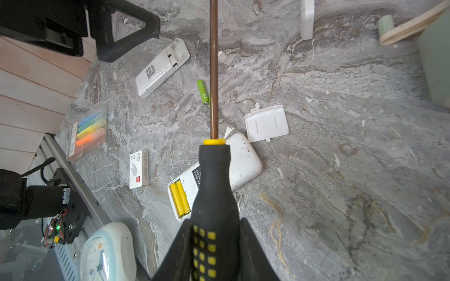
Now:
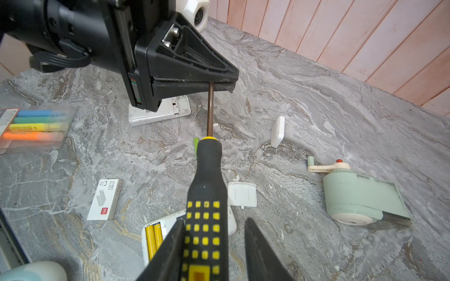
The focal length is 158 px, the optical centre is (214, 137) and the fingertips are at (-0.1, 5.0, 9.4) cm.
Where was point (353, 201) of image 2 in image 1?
out of view
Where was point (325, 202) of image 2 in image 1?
[428, 86]
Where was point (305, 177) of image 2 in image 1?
[377, 60]
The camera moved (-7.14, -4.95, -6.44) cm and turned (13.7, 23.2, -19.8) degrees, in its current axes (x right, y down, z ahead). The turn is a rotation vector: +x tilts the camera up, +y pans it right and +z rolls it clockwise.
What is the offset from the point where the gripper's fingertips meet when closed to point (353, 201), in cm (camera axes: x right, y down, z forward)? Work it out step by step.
Same point in image 1: out of view, so can't triangulate
Depth ≈ 21.8 cm
Right of the camera ≈ 19.3 cm
Down from the camera ≈ 8.2 cm
Offset = (right, down, depth) − fingertips = (19.3, 8.2, 21.8) − (-0.1, 5.0, 9.4) = (19.4, 3.2, 12.4) cm
Would closing now pinch that exact spot? no
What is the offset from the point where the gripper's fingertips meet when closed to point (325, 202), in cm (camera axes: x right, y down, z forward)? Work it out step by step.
Same point in image 1: (428, 86)
Lens distortion: small, but non-square pixels can throw off triangulation
Depth ≈ 25.3 cm
Right of the camera ≈ 18.1 cm
Down from the camera ≈ 9.8 cm
Offset = (right, down, depth) − fingertips = (18.1, 9.8, 25.3) − (-0.1, 5.0, 9.4) = (18.2, 4.8, 15.9) cm
Would closing now pinch that exact spot? no
